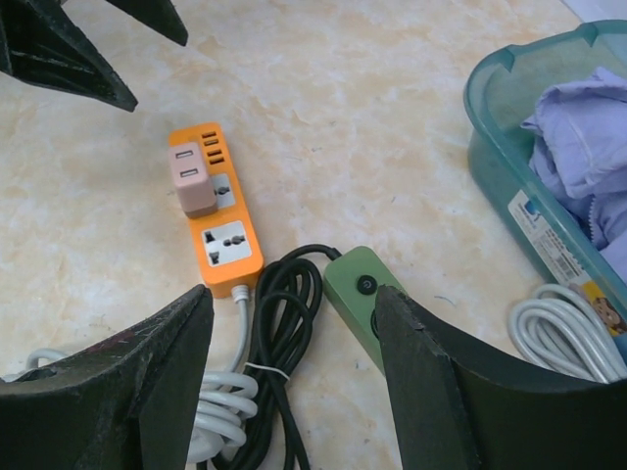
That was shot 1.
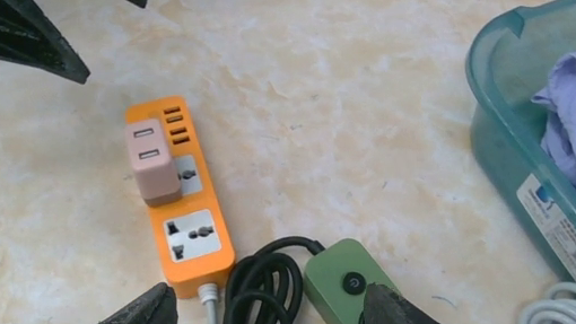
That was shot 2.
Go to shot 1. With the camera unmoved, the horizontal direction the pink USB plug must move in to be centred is right.
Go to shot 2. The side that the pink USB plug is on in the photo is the left.
